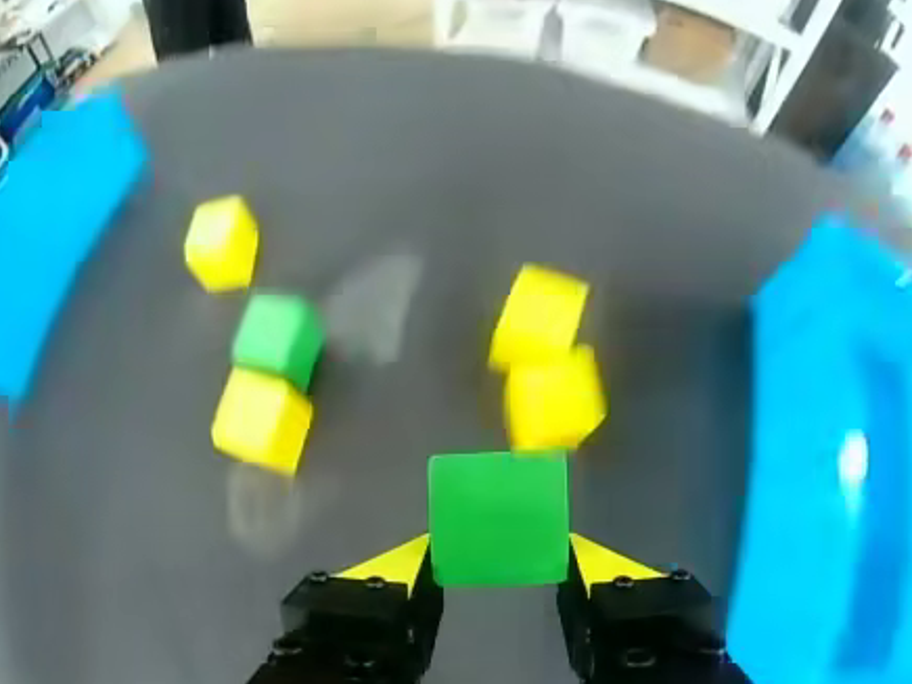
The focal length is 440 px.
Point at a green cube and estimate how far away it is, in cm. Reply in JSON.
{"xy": [500, 517], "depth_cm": 10.7}
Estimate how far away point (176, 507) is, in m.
0.16
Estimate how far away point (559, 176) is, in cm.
23.9
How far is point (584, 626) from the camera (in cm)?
9.0
